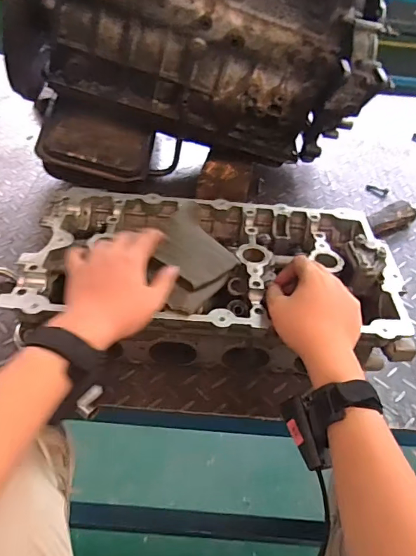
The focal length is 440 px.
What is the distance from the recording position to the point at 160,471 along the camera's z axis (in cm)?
110.5

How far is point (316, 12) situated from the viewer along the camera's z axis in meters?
0.68

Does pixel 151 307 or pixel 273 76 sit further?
pixel 273 76

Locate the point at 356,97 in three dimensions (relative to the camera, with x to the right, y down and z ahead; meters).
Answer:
(0.238, -0.289, 0.704)

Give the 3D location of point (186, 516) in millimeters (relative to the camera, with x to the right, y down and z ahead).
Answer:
(-42, 457, 838)

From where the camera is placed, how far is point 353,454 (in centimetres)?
36.8

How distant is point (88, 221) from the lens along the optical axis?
23.81 inches

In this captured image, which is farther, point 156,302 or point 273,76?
point 273,76

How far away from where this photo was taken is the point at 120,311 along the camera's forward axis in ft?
1.35

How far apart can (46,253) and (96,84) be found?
370 mm

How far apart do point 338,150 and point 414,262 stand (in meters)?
0.35

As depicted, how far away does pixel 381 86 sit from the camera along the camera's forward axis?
2.153 feet

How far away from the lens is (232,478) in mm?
1094

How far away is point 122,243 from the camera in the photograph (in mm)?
461

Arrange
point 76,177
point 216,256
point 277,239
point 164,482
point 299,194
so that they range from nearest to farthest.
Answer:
1. point 216,256
2. point 277,239
3. point 76,177
4. point 299,194
5. point 164,482

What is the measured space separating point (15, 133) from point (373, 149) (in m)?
0.79

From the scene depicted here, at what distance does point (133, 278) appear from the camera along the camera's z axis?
42.9cm

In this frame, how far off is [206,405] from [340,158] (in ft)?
2.20

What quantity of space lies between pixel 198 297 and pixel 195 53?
440mm

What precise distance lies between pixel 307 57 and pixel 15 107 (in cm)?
67.2

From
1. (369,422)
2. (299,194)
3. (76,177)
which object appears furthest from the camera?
(299,194)

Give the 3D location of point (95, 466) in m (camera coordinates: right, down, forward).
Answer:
(-0.278, 0.466, 1.081)
